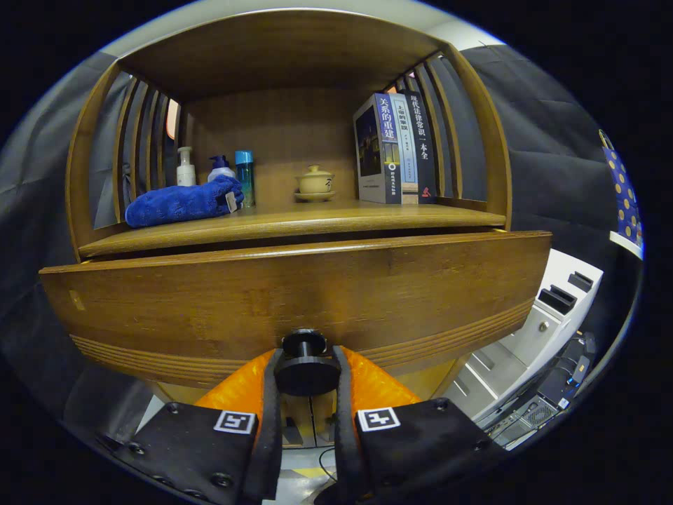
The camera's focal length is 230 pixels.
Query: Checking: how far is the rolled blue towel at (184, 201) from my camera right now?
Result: 11 inches
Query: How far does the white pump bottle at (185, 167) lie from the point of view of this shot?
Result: 18 inches
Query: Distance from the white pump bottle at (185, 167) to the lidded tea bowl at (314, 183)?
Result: 14 inches
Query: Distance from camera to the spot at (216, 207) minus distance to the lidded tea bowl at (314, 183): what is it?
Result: -7 inches
